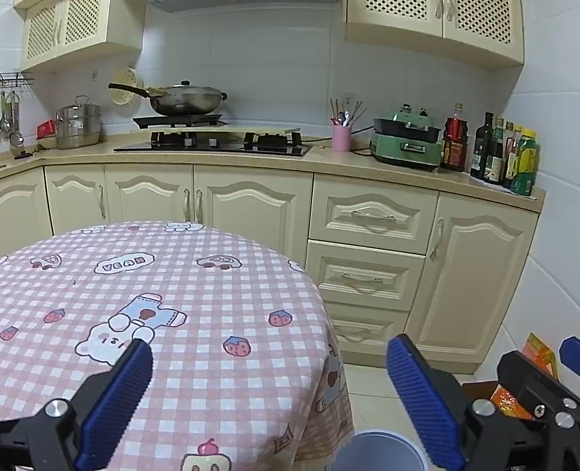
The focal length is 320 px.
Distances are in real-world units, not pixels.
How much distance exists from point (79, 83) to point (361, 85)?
1.669 meters

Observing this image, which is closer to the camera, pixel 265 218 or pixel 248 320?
pixel 248 320

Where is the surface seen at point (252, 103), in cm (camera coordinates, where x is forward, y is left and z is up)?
(147.3, 17.4, 64.5)

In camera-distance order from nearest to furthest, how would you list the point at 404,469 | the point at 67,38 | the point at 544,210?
1. the point at 404,469
2. the point at 544,210
3. the point at 67,38

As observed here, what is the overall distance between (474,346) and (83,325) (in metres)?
1.328

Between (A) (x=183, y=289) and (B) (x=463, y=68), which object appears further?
(B) (x=463, y=68)

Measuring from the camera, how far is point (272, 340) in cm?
32.0

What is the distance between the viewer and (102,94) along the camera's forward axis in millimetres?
1559

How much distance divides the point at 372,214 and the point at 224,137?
26.52 inches

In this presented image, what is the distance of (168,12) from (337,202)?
55.58 inches

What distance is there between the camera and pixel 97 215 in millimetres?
1177

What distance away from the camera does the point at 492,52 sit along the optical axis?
943 millimetres

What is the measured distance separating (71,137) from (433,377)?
6.146 ft

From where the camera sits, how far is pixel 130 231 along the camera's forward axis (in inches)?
22.46

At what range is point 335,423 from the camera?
0.399 metres

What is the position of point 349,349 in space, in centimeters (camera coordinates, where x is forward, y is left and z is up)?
(120.6, -24.0, -44.6)

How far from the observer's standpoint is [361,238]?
1041mm

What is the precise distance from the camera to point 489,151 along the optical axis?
1026 mm

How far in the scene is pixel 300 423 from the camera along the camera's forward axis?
0.252m

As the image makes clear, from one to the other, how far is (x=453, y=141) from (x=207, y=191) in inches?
39.11

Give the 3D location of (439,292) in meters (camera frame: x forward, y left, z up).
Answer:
(1.057, -0.536, -0.198)

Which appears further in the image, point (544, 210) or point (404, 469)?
point (544, 210)

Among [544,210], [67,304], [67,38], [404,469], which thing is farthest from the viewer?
[67,38]
